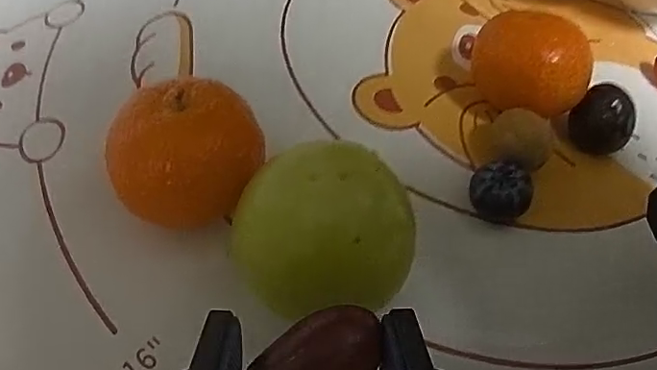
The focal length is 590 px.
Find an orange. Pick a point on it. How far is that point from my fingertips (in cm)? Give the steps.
Where the fingertips would meet: pixel (308, 331), depth ≈ 13.1 cm
Orange: pixel (184, 152), depth ≈ 15.7 cm
Ahead = object depth - fingertip depth = 15.7 - 13.1 = 2.6 cm
Right of the fingertips ≈ -3.3 cm
Down from the fingertips ≈ -4.1 cm
Straight-line distance = sqrt(ahead^2 + right^2 + down^2) = sqrt(2.6^2 + (-3.3)^2 + (-4.1)^2) = 5.9 cm
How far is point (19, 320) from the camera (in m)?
0.16
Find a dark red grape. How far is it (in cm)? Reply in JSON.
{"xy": [309, 368], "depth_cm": 11.2}
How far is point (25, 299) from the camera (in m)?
0.16
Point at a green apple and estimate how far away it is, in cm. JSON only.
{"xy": [324, 234], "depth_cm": 13.6}
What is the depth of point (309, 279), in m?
0.14
